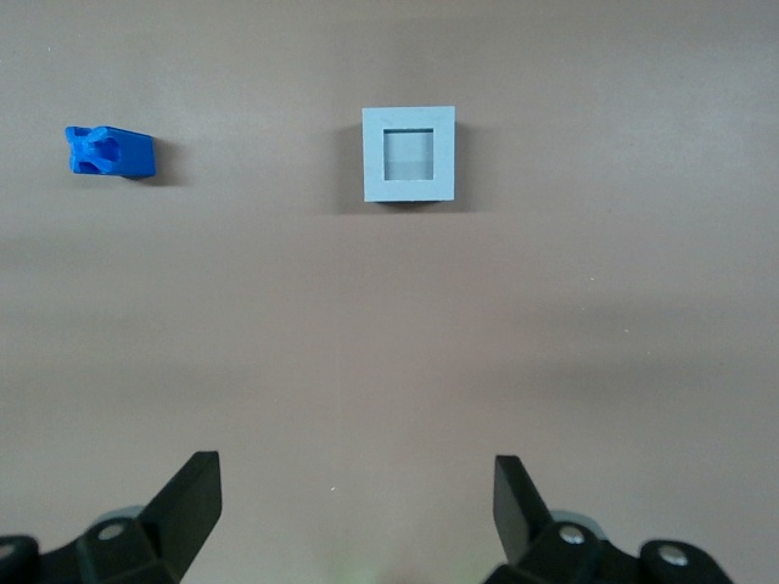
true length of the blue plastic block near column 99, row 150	89mm
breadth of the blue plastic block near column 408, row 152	89mm
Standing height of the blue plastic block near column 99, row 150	91mm
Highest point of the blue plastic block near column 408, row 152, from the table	81mm
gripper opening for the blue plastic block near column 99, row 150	48mm
